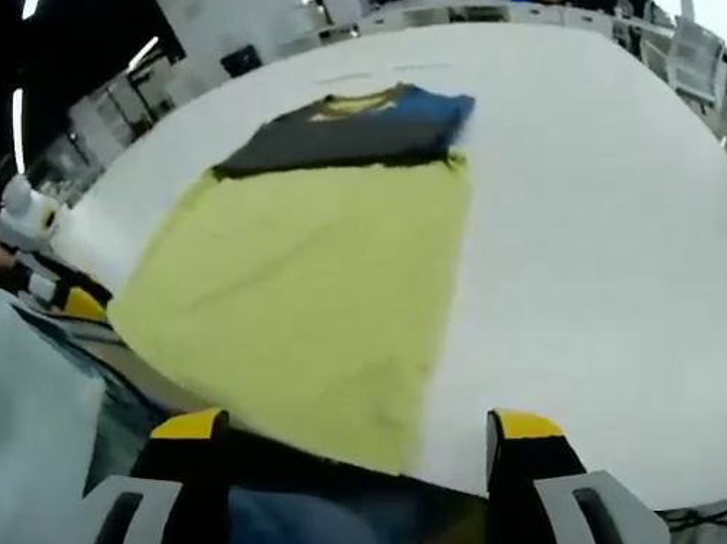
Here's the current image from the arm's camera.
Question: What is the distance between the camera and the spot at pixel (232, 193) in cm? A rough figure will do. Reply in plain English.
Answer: The photo places the spot at pixel (232, 193) at a depth of 34 centimeters.

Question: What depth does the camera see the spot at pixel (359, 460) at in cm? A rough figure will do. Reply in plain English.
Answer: Seen from the camera, the spot at pixel (359, 460) lies at a depth of 13 centimeters.

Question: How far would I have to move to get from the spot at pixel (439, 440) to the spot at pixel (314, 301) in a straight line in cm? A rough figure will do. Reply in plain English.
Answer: The distance separating the spot at pixel (439, 440) and the spot at pixel (314, 301) is roughly 12 centimeters.

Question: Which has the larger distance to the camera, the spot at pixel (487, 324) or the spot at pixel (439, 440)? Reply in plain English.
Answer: From the camera's viewpoint, the farther of the spot at pixel (487, 324) and the spot at pixel (439, 440) is the spot at pixel (487, 324).

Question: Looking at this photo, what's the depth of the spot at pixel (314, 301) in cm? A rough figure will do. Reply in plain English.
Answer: Along the camera's viewing axis, the spot at pixel (314, 301) is 20 centimeters out.

